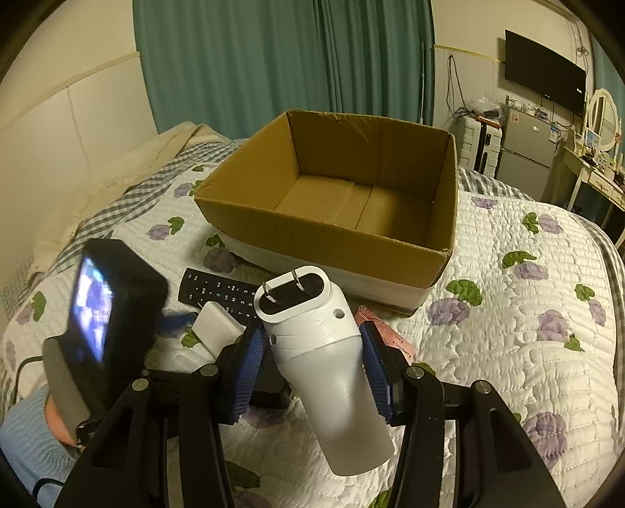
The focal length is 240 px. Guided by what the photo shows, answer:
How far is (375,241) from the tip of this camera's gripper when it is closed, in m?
0.07

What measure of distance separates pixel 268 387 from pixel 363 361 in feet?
0.31

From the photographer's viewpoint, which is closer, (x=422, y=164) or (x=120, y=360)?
(x=120, y=360)

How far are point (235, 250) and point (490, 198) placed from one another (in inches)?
14.73

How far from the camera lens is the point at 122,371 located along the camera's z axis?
0.08 m

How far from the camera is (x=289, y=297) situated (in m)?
0.12

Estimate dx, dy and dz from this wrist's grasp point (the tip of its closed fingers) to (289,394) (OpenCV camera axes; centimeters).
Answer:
(-2.0, 7.1, 4.7)

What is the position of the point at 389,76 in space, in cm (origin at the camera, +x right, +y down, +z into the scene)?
(62.5, -151.5, 145.9)

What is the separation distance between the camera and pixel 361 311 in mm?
191

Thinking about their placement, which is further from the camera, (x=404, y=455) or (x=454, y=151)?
(x=454, y=151)

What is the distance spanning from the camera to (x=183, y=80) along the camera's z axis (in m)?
0.79

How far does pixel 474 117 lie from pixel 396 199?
1482mm

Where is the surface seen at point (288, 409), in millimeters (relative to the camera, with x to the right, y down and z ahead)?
(-20, 123, 175)

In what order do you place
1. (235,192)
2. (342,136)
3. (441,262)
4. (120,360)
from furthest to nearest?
1. (342,136)
2. (235,192)
3. (441,262)
4. (120,360)

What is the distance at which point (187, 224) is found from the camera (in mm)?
338

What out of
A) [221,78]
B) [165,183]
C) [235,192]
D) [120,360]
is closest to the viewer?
[120,360]

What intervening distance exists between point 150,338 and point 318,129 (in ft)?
0.97

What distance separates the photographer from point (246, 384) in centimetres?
7.8

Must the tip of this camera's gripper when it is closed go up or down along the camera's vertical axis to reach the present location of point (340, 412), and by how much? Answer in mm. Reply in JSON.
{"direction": "down", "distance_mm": 30}

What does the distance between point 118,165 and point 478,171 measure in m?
1.83

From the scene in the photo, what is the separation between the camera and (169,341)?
0.706ft

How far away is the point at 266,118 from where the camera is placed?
1.33 meters

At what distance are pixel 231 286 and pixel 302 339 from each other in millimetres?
167

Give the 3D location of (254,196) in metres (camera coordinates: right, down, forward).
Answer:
(-0.070, -0.079, 0.278)

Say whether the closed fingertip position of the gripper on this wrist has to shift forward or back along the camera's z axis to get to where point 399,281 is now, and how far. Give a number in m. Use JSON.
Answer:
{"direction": "forward", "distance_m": 0.036}

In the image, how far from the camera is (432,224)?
259 mm
